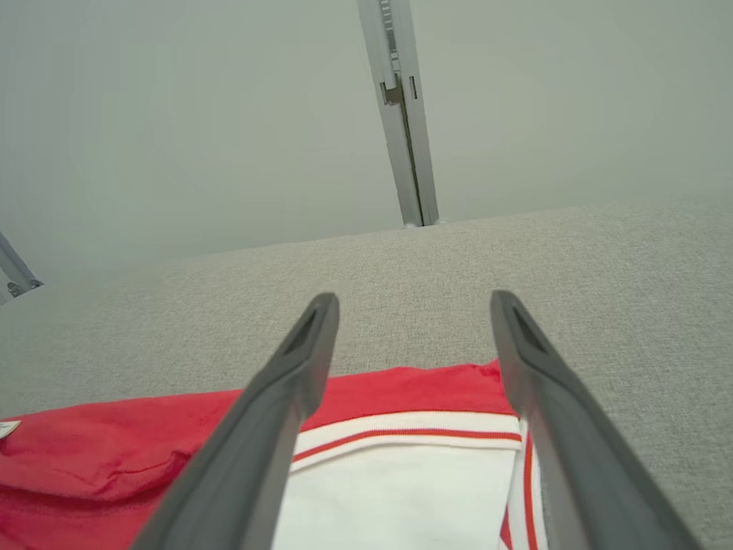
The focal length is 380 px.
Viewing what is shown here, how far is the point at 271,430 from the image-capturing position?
7.0cm

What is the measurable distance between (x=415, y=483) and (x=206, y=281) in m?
0.346

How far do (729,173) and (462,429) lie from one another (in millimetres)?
748

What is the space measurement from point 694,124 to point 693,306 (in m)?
0.523

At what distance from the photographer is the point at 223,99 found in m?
0.705

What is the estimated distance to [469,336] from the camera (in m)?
0.269

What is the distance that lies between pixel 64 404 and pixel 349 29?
611mm

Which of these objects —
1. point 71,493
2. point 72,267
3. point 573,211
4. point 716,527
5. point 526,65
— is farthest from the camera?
point 72,267

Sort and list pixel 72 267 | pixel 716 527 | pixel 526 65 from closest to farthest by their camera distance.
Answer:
pixel 716 527
pixel 526 65
pixel 72 267

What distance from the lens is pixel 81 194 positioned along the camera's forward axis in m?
0.874

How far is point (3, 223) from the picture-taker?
0.958 metres

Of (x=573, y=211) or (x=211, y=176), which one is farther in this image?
(x=211, y=176)

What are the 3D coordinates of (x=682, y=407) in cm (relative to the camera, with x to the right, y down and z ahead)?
(16.9, 7.1, 18.9)

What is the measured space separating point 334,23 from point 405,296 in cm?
50.9

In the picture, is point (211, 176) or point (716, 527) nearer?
point (716, 527)

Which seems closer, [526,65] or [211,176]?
[526,65]

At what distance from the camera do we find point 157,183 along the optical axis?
0.824 m

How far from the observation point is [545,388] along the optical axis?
2.90 inches

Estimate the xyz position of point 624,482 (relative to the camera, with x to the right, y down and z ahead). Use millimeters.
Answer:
(40, 32, 55)

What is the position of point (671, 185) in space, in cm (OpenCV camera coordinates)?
(53.9, -15.9, 62.7)

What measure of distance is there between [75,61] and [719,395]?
39.25 inches

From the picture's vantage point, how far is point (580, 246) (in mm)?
338

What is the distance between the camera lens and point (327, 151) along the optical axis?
28.48 inches
